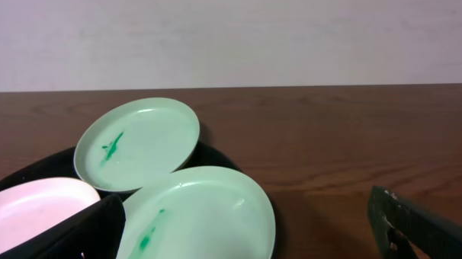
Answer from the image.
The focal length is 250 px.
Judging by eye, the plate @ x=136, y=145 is 0.383 metres from the camera.
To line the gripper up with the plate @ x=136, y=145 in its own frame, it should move 0.160 metres to the left and 0.122 metres down.
